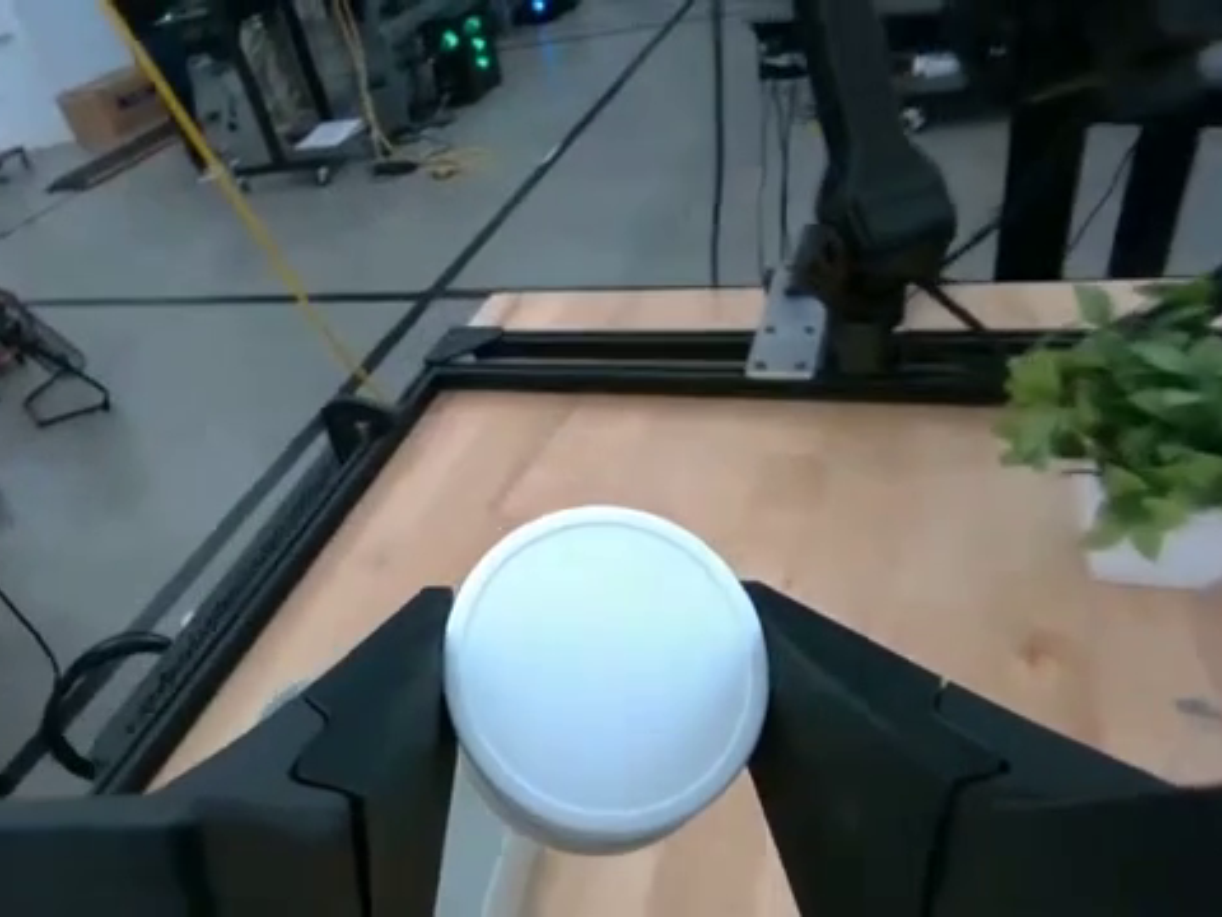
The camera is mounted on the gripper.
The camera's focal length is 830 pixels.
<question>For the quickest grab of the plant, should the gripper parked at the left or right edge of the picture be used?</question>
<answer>Right</answer>
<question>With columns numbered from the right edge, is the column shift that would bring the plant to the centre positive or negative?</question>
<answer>Positive</answer>
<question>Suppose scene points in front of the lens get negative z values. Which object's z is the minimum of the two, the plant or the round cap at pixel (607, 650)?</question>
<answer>The plant</answer>
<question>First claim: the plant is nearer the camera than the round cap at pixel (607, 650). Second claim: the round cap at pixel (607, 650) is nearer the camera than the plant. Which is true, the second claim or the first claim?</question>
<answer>The second claim</answer>
